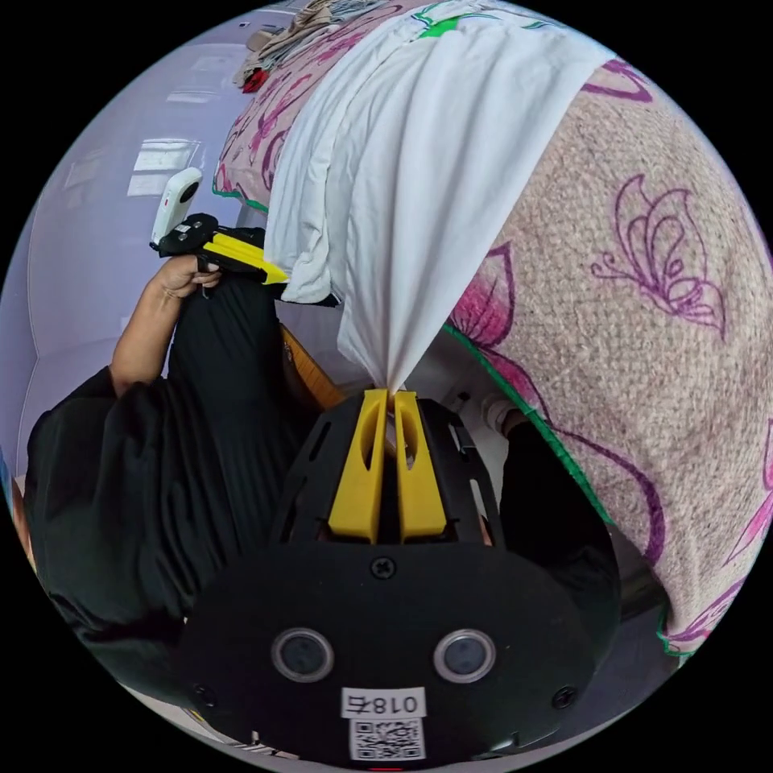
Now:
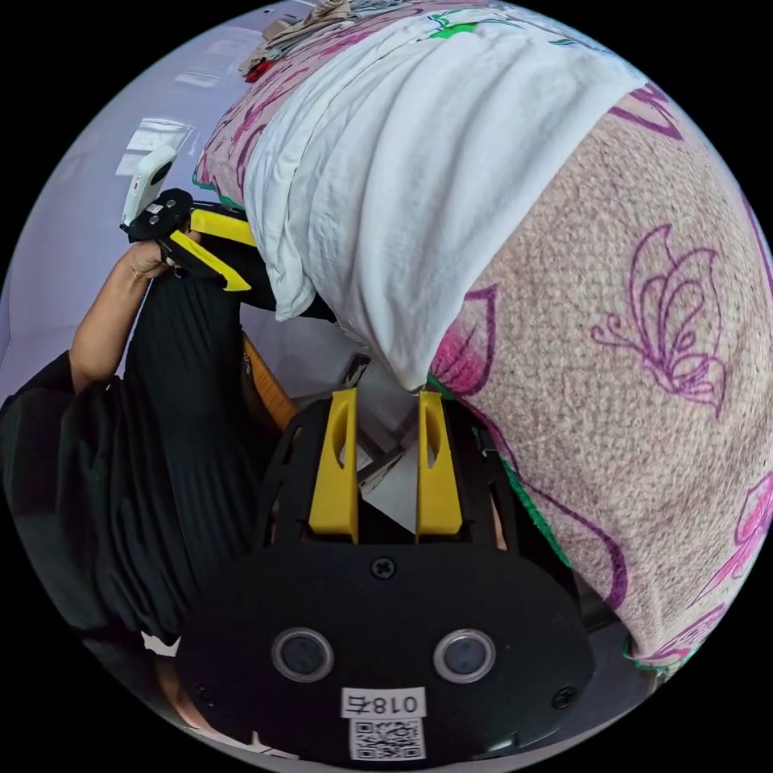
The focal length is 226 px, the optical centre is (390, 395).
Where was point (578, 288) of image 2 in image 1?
[574, 235]
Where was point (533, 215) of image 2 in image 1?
[530, 184]
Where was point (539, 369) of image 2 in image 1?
[553, 306]
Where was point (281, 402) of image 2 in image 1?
[323, 384]
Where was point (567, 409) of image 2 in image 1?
[583, 339]
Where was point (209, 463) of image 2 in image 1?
[257, 438]
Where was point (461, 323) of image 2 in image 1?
[485, 277]
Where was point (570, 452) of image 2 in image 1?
[593, 381]
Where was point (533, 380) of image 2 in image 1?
[550, 316]
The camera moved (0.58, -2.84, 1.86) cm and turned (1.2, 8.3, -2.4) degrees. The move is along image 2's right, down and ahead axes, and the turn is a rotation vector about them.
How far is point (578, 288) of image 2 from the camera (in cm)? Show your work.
Match in image 1: (574, 235)
Lens distortion: too large to triangulate
Depth by eye ≈ 6.3 cm
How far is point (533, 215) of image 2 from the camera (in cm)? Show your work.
Match in image 1: (530, 184)
Lens distortion: too large to triangulate
Depth by eye ≈ 6.2 cm
